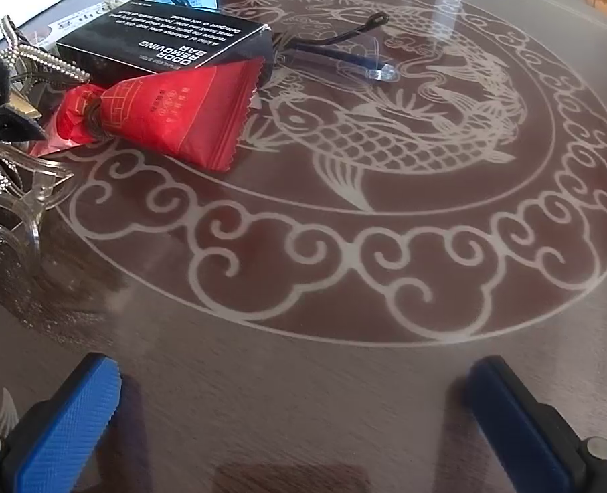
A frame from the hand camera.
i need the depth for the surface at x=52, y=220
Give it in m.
0.147 m
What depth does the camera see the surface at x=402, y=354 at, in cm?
12.0 cm
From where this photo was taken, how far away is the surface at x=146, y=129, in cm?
12.8 cm
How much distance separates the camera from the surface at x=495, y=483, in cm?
9.6 cm
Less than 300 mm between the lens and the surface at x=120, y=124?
yes
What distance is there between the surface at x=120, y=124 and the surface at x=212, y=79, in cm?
3.7 cm
